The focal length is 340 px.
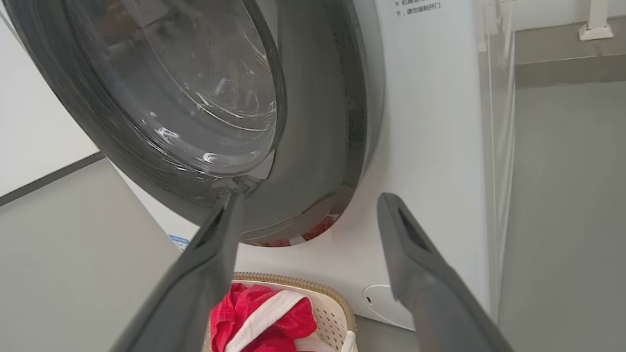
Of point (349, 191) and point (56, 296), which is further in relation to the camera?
point (56, 296)

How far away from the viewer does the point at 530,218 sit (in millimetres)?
608

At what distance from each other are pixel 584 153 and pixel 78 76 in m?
0.890

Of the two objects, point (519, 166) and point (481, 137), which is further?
point (519, 166)

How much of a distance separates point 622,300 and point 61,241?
1.356m

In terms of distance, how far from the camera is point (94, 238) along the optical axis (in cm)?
101.2

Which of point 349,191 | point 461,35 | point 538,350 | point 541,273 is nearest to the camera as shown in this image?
point 461,35

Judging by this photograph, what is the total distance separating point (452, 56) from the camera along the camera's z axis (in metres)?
0.230

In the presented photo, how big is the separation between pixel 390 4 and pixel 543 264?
50.8 centimetres

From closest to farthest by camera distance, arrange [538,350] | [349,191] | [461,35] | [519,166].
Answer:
[461,35], [349,191], [538,350], [519,166]

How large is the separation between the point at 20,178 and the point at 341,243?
5.013 feet

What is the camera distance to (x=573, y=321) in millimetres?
470

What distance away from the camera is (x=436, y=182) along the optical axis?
30.8 cm

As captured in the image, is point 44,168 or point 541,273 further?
point 44,168

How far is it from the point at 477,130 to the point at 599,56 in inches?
31.11

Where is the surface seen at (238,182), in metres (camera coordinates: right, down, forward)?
(-0.092, 0.008, 0.416)

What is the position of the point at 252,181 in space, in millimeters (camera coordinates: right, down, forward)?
(-70, 6, 396)

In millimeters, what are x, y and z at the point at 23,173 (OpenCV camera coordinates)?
(-1193, -8, 1321)

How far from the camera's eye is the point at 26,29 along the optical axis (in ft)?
1.271

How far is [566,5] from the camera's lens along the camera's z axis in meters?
0.861

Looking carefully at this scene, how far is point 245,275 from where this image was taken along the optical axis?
1.776 feet

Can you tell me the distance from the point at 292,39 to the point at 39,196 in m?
1.648

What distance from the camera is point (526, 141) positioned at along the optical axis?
0.743 m
